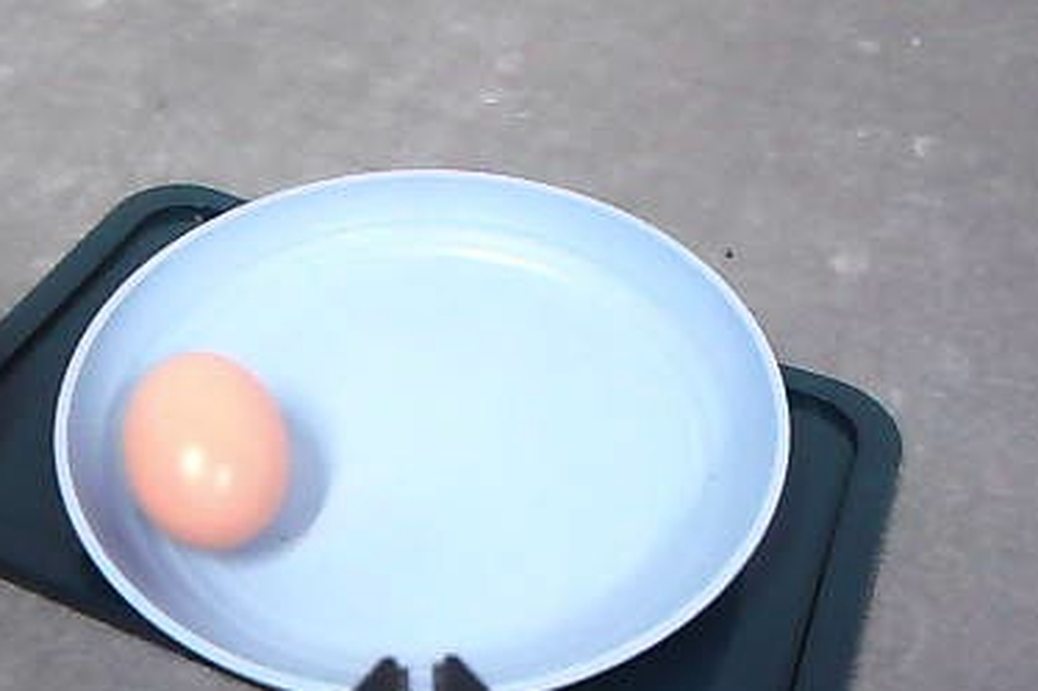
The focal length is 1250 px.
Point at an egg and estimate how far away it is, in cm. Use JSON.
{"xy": [203, 448], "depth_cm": 31.9}
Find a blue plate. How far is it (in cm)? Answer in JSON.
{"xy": [614, 423], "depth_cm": 36.8}
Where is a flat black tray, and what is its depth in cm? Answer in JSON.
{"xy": [781, 672], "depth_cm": 32.2}
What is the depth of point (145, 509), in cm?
31.9
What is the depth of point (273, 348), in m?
0.388
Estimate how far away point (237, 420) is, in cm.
32.7
